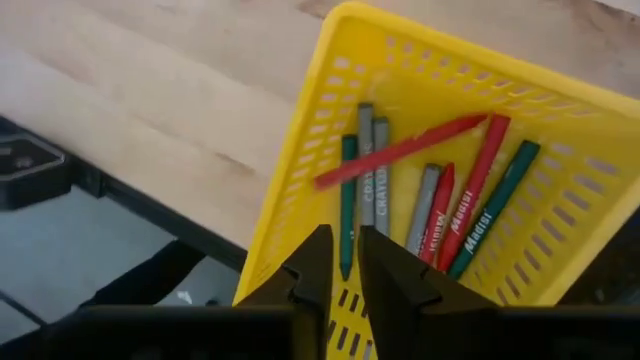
Operator: Can you tell how far the yellow bin at pixel (590, 190) is from the camera? A rough figure will do.
Robot: 4 inches, roughly.
Operator: Can you tell how far the point at (255, 134) is from the camera? A rough figure will do.
Robot: That's 8 inches.
Operator: Between the yellow bin at pixel (590, 190) and the point at (369, 116), what's the distance? A rough figure will do.
Robot: It's about 4 inches.
Operator: Could you estimate how far the point at (514, 214) is from the camera? A rough figure will do.
Robot: 6 inches.
